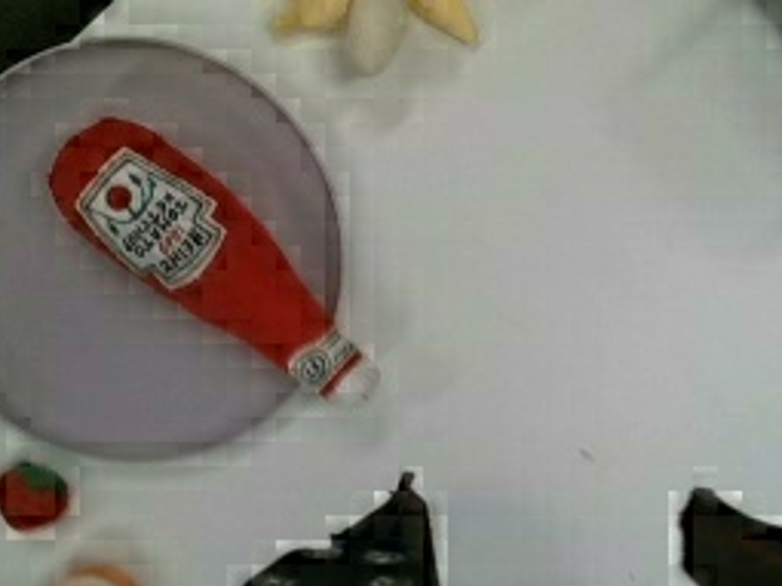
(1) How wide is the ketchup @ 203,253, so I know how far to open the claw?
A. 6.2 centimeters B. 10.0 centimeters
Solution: A. 6.2 centimeters
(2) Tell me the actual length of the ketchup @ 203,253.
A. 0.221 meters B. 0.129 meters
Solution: A. 0.221 meters
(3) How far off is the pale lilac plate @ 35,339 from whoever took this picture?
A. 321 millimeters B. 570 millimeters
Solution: B. 570 millimeters
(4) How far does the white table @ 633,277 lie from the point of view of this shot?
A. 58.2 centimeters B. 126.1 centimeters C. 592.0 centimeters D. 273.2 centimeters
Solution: A. 58.2 centimeters
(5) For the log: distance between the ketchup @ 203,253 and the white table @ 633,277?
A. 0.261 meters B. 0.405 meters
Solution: A. 0.261 meters
